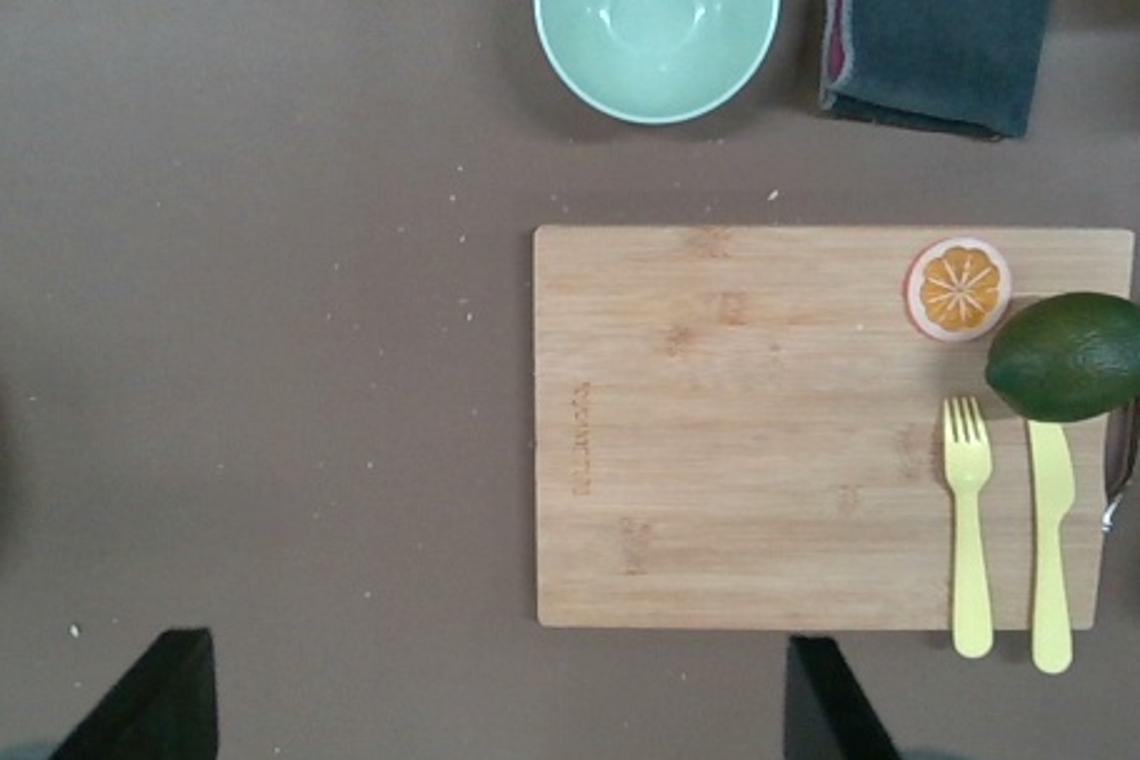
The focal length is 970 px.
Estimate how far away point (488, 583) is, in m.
0.585
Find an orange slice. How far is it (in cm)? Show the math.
Location: (958, 283)
Edges: (906, 290), (1011, 290)
Apparent size = 1011 − 906 = 105 px
Actual size ≈ 5.7 cm
Depth = focal length × actual size ÷ apparent size = 970 × 5.7 ÷ 105 = 52.7 cm
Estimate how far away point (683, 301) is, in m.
0.537
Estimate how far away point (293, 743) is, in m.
0.610
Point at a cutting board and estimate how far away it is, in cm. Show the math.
Location: (743, 388)
Edges: (536, 430), (1023, 430)
Apparent size = 1023 − 536 = 487 px
Actual size ≈ 27.5 cm
Depth = focal length × actual size ÷ apparent size = 970 × 27.5 ÷ 487 = 54.8 cm
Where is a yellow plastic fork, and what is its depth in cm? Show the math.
Location: (971, 463)
Edges: (967, 398), (967, 656)
Apparent size = 656 − 398 = 258 px
Actual size ≈ 15.5 cm
Depth = focal length × actual size ÷ apparent size = 970 × 15.5 ÷ 258 = 58.3 cm
